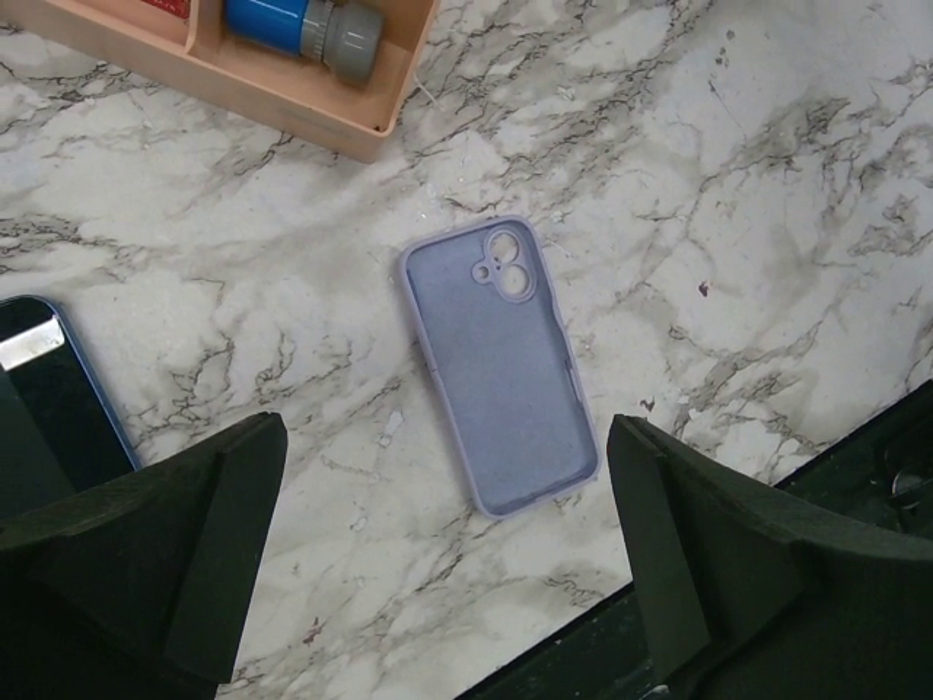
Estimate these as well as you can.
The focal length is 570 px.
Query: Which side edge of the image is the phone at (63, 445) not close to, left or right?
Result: right
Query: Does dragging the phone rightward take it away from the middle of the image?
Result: no
